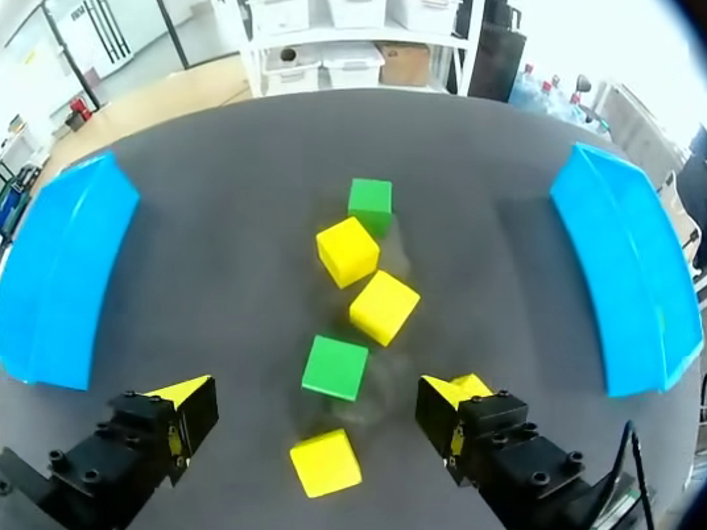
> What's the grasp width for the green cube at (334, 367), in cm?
Around 2.9 cm.
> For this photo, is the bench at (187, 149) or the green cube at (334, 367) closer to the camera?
The green cube.
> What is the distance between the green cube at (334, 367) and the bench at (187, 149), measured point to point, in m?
Around 0.303 m.
